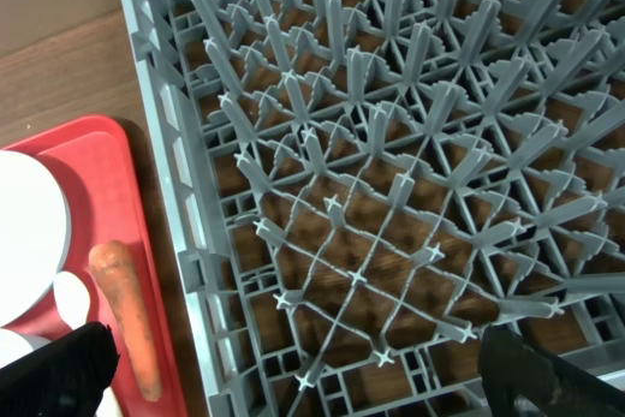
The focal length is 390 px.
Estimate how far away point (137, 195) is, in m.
0.378
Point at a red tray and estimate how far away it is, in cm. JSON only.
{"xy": [79, 148], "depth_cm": 41.6}
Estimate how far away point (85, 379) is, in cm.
8.3
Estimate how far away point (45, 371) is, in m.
0.070
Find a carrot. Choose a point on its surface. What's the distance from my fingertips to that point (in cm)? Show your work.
Where the fingertips would meet: pixel (293, 343), depth ≈ 9.5 cm
Carrot: pixel (112, 266), depth ≈ 34.3 cm
Forward = object depth − fingertip depth = 34.3 − 9.5 = 24.8 cm
Right of the fingertips ≈ -16.0 cm
Down from the fingertips ≈ 2.4 cm
Distance = √(forward² + right² + down²) = √(24.8² + (-16.0)² + 2.4²) = 29.6 cm
